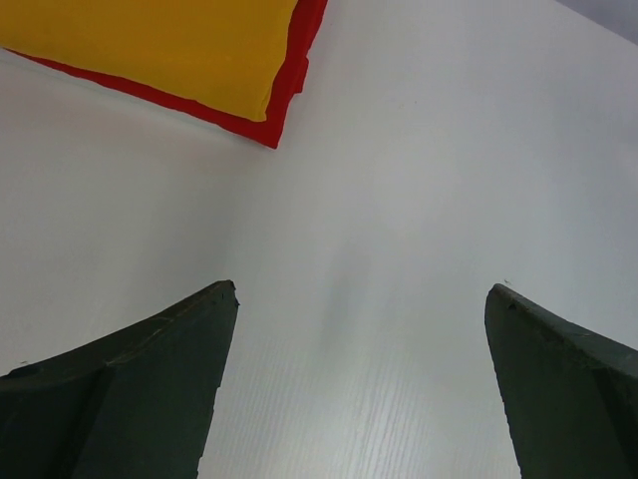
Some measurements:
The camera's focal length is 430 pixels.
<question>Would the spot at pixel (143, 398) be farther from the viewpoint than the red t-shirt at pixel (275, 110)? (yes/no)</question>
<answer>no</answer>
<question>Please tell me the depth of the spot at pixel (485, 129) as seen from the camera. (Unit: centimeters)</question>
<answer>I'd say 40.7 centimeters.</answer>
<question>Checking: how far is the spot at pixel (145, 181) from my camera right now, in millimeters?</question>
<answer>Around 330 millimeters.</answer>
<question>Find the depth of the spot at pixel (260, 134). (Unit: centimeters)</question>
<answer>Around 32.9 centimeters.</answer>
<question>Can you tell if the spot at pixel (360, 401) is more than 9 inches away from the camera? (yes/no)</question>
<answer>yes</answer>
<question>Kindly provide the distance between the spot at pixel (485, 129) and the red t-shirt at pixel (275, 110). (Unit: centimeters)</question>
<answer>Somewhere around 21.3 centimeters.</answer>
